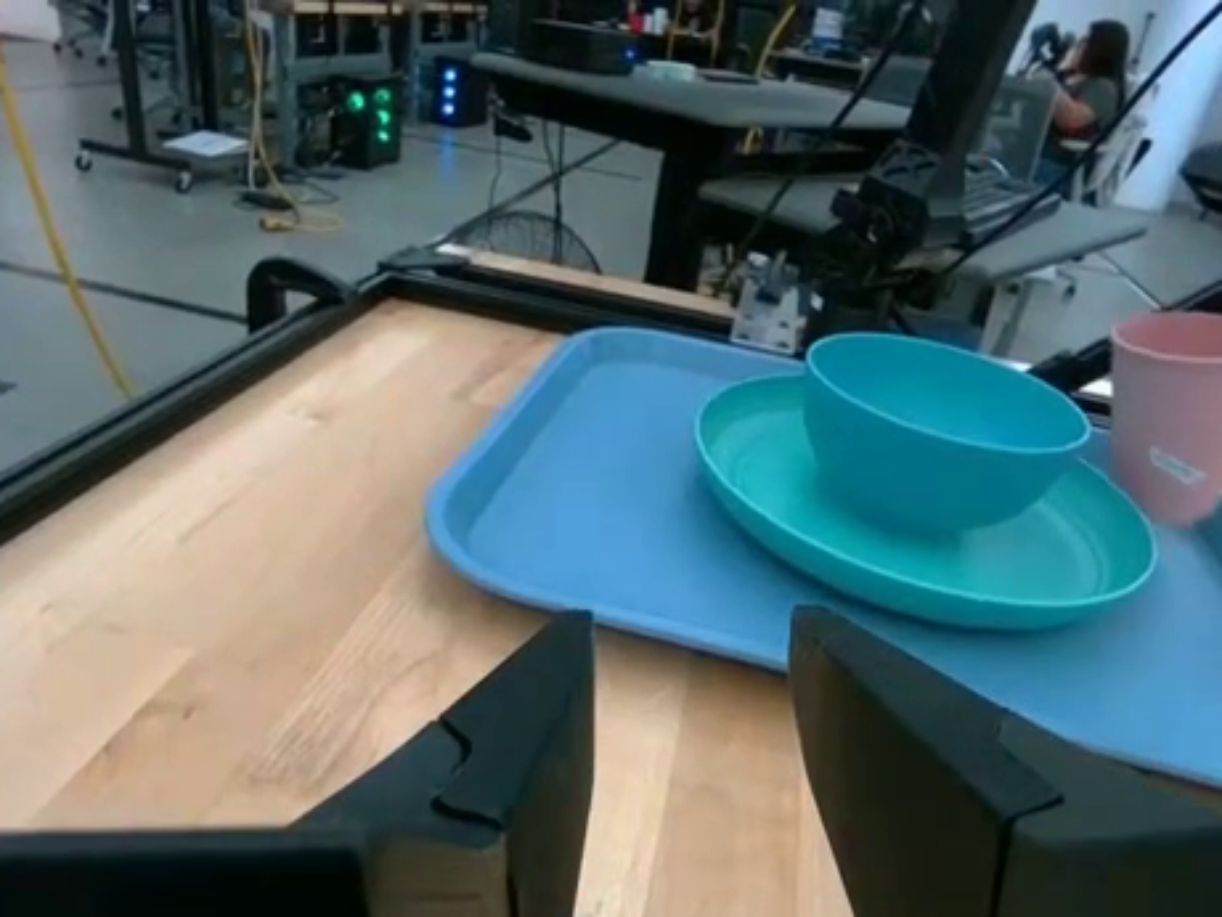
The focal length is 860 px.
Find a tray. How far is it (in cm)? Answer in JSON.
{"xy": [1210, 685], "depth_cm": 40.6}
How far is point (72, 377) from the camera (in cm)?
234.1
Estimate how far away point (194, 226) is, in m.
3.574
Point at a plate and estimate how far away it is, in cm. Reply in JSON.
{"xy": [1019, 573], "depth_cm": 45.7}
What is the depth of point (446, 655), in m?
0.359
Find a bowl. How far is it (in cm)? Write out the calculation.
Pixel: (926, 446)
Opposite edges: (807, 414), (1073, 462)
Size in the image = √((1073 − 807)² + (462 − 414)²) = 270 px
True size ≈ 13.2 cm
Distance = focal length × true size ÷ size in the image = 860 × 13.2 ÷ 270 = 42.0 cm
